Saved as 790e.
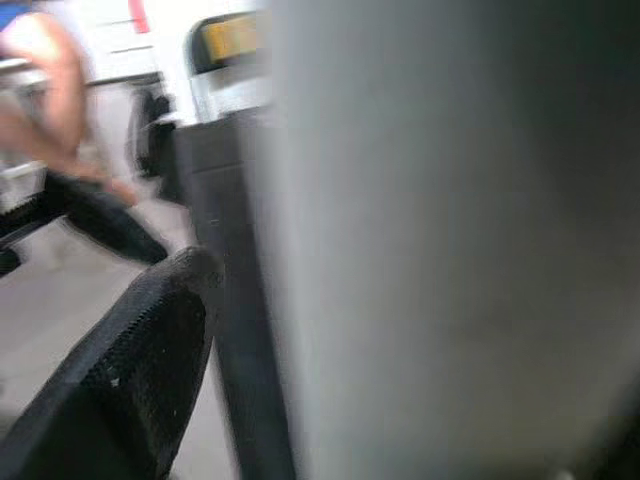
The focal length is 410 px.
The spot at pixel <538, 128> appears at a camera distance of six centimetres.
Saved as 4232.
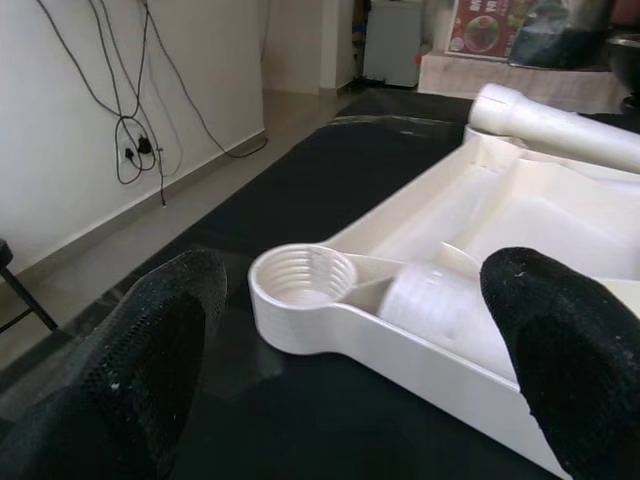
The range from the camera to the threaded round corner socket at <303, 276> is eighteen centimetres.
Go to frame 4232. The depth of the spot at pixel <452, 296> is fourteen centimetres.
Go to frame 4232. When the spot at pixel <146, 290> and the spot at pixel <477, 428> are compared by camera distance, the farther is the spot at pixel <477, 428>.
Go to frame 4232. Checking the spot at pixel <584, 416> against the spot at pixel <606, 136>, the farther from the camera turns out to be the spot at pixel <606, 136>.
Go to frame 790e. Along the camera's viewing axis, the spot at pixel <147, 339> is six centimetres out.
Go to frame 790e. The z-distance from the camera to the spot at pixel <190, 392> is eight centimetres.
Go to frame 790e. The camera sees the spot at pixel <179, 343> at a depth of seven centimetres.
